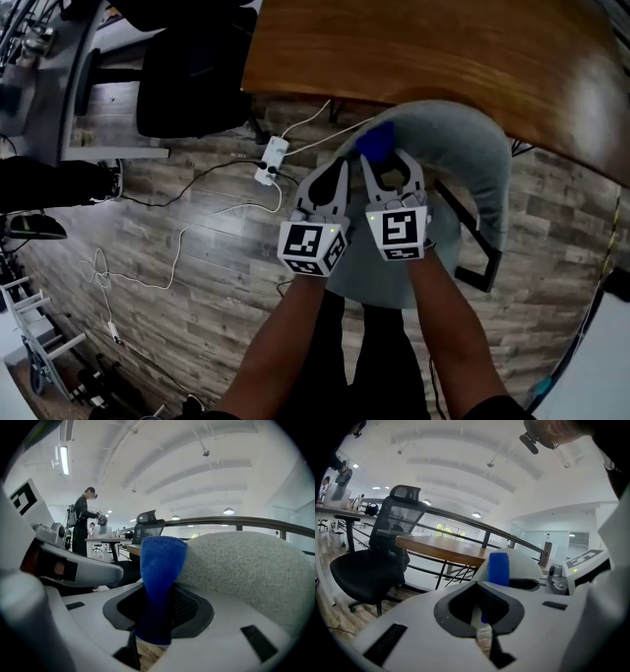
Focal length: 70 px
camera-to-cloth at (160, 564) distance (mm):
90
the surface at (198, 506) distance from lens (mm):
4272
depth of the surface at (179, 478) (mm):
2611
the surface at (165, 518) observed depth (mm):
5658
